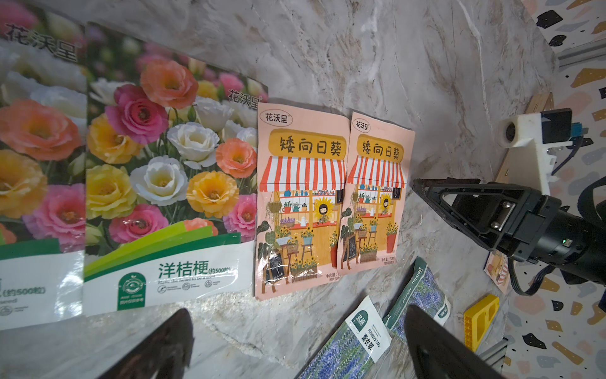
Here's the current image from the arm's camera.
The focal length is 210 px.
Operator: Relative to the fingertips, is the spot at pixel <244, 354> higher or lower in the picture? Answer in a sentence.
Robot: In the picture, the spot at pixel <244, 354> appears lower than the fingertips.
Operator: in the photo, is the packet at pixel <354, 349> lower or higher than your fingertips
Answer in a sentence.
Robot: In the photo, the packet at pixel <354, 349> appears lower than the fingertips.
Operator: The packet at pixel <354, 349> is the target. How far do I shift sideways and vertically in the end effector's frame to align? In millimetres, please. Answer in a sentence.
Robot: The gripper should go 75mm to the right and 212mm down.
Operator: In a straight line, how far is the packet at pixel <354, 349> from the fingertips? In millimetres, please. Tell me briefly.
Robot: Approximately 248mm.
